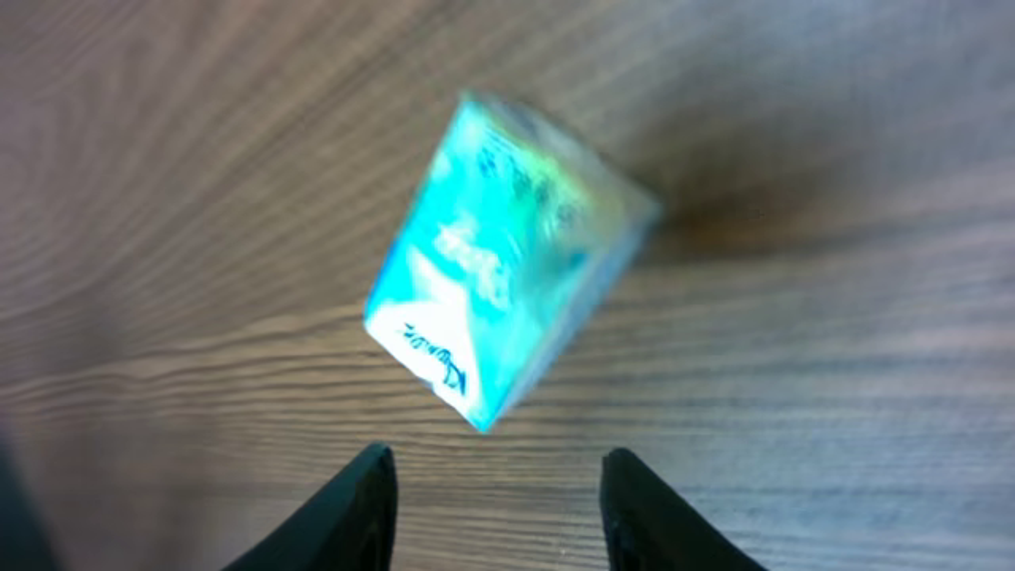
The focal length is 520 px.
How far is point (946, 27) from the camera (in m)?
0.10
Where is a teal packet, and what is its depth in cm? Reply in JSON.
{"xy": [530, 221], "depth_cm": 11.5}
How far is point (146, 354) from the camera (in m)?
0.25
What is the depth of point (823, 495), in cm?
13.1
